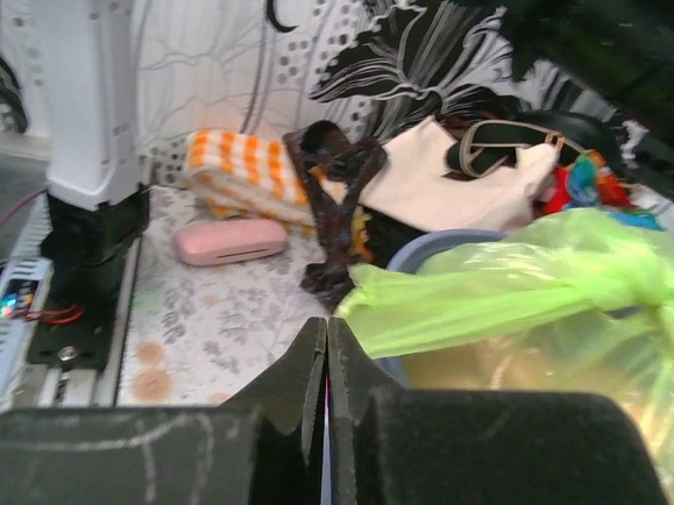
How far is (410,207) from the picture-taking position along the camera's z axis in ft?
2.330

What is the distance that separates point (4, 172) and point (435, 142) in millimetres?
658

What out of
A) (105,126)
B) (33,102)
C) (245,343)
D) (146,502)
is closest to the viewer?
(146,502)

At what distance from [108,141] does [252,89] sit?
40.7 centimetres

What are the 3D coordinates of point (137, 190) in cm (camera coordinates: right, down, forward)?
(-19.6, -6.1, 44.1)

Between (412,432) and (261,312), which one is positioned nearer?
(412,432)

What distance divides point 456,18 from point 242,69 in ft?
1.143

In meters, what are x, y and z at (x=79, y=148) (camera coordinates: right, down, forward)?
(-0.217, -0.088, 0.375)

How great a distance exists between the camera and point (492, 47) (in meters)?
0.772

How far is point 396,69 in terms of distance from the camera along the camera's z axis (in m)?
0.766

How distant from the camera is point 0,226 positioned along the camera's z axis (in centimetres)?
53.5

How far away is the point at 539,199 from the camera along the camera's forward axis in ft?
2.230

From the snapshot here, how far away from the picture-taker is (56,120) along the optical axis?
365mm

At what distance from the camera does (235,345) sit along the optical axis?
20.57 inches

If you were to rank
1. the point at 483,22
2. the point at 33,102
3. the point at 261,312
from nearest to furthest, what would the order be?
the point at 261,312, the point at 33,102, the point at 483,22

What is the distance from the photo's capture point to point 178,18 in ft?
2.132

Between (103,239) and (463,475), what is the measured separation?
0.460 meters

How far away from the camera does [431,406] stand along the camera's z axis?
0.114 feet

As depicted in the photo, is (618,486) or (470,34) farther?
(470,34)

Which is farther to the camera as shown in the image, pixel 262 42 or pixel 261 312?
pixel 262 42

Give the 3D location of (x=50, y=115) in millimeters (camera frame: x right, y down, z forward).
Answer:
(-234, -112, 364)

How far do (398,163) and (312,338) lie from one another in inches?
26.64

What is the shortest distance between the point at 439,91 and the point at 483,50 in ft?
0.307
